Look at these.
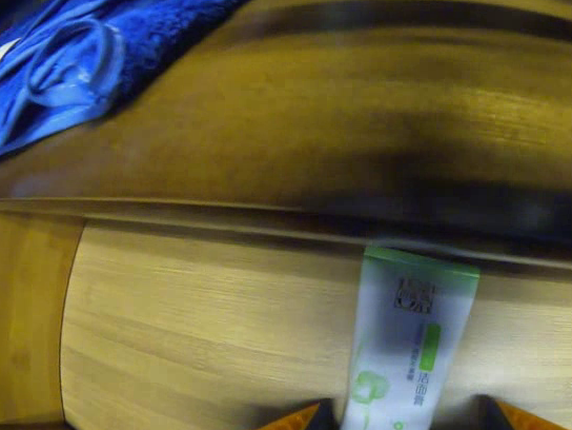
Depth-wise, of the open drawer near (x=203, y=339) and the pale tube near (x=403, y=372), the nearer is the pale tube.
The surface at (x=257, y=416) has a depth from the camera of 14.4 cm.
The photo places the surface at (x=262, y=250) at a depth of 17.3 cm.
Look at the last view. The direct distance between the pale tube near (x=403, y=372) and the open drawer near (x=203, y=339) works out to 10.5 cm.
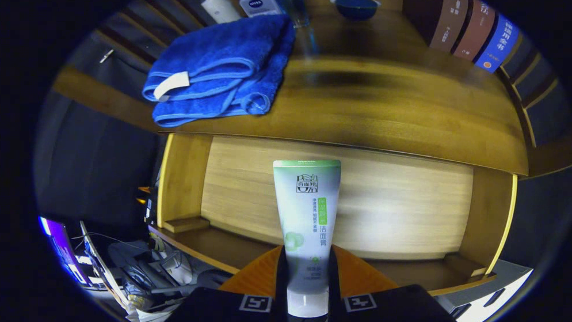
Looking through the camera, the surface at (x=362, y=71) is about 17.4 cm away.
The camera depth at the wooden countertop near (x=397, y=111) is 15.3 cm.
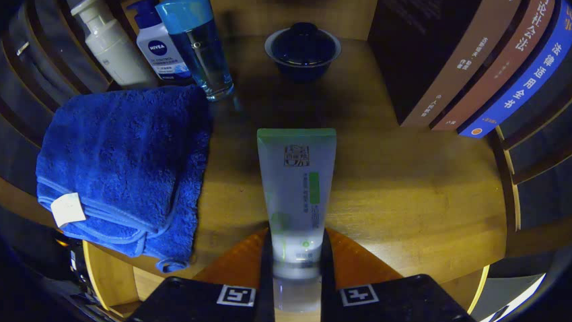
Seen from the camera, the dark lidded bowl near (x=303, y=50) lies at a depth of 17.7 cm.
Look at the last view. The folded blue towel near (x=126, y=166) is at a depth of 13.2 cm.
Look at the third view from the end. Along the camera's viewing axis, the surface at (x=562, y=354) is 10.5 cm out.
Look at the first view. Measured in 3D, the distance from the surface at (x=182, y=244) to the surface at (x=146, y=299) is 4.4 cm.
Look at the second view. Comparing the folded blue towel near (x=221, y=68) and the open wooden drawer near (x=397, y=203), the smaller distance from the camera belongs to the folded blue towel.
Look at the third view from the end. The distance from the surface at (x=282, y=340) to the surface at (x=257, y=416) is 4.8 cm.
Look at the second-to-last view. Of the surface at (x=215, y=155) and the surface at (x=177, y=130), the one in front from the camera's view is the surface at (x=177, y=130).
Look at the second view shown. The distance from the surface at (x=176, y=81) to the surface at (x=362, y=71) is 20.8 cm.
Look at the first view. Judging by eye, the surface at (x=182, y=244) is 19.4 cm from the camera.
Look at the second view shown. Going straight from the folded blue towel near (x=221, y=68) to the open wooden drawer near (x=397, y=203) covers 30.1 cm.
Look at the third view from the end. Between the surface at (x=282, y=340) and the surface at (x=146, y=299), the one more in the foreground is the surface at (x=282, y=340).
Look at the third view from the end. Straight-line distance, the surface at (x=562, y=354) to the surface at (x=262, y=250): 15.7 cm.
